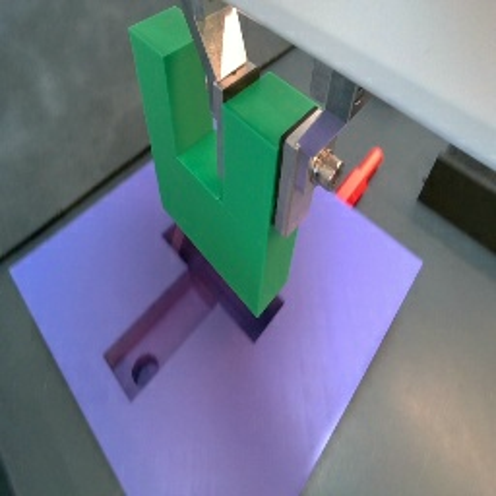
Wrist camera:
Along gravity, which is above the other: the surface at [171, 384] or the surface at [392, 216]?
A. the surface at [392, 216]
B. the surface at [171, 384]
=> B
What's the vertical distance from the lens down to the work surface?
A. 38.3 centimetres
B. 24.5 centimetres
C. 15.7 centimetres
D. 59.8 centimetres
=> B
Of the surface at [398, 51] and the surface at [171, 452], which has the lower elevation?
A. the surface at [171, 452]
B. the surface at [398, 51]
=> A
